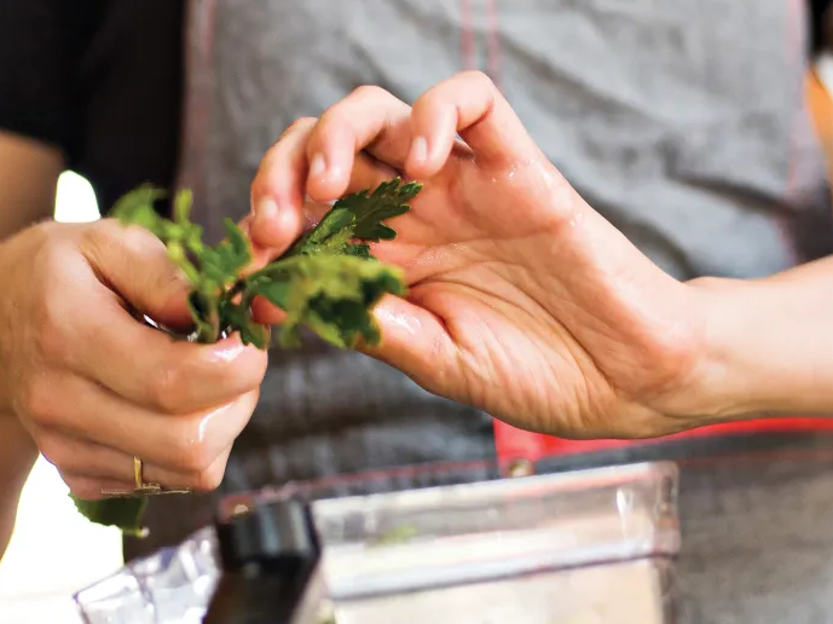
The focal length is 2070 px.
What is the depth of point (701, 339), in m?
0.72
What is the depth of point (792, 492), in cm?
87.8
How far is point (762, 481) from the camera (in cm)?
87.5
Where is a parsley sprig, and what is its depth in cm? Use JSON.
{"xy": [288, 281], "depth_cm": 59.0}
